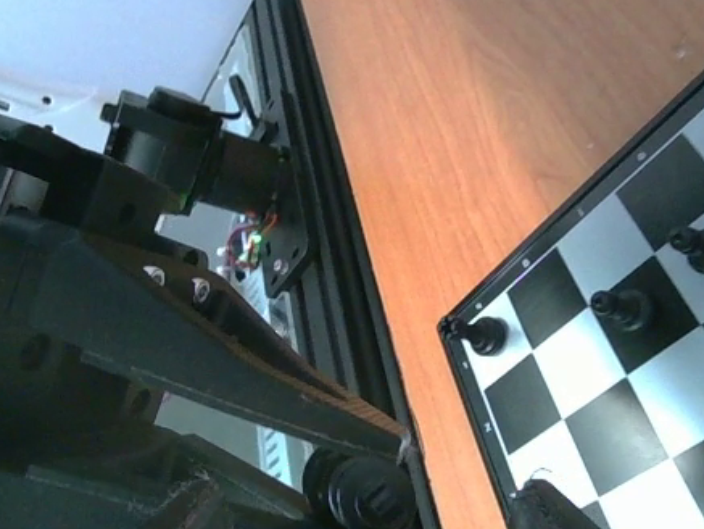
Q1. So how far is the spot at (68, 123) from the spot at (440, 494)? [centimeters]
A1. ~33.8cm

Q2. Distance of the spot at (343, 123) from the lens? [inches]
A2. ~18.8in

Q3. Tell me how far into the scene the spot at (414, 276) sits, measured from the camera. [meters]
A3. ~0.362m

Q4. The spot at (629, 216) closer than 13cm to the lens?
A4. nope

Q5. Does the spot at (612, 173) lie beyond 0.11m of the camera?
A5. yep

